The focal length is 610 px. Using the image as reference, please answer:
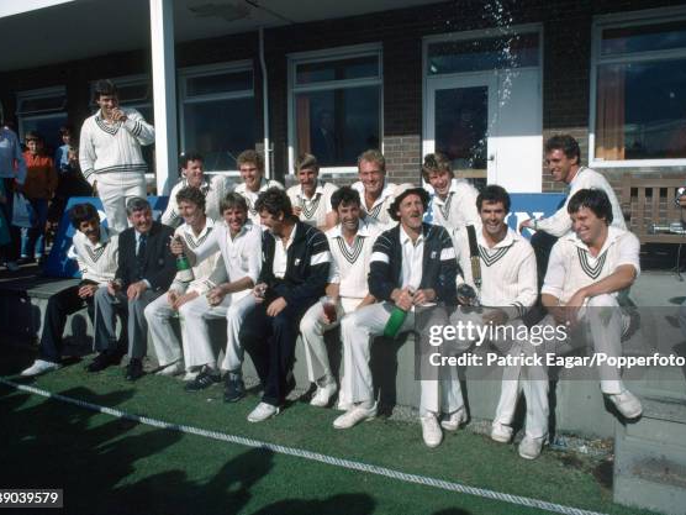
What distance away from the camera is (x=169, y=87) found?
609cm

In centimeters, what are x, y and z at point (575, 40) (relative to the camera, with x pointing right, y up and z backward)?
(258, 241, -671)

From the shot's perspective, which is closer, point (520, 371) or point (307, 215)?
point (520, 371)

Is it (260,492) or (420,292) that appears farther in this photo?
(420,292)

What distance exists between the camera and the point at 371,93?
8177mm

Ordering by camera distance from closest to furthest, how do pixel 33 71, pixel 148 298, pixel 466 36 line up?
pixel 148 298, pixel 466 36, pixel 33 71

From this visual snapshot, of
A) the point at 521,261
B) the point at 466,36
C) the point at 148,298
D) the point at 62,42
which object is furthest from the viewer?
the point at 62,42

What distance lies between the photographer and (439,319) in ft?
12.1

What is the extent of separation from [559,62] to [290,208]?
13.8 ft

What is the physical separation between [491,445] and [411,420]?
568 mm

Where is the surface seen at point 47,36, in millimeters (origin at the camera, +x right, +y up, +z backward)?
(-4316, 3226, -8878)

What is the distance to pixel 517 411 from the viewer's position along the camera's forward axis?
3517 millimetres

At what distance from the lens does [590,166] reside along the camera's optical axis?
6.90m

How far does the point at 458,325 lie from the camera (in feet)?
11.8

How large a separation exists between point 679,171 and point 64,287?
638 cm

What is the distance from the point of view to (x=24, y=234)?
7936mm

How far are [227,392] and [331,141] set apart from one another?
5163mm

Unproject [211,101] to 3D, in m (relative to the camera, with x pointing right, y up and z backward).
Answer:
(-2.08, 2.46, -9.60)

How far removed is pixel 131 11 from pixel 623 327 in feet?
23.1

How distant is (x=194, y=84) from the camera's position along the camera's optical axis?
31.9 feet

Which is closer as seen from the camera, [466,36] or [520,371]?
[520,371]

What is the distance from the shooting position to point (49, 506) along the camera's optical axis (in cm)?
290

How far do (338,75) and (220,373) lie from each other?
5.15 meters
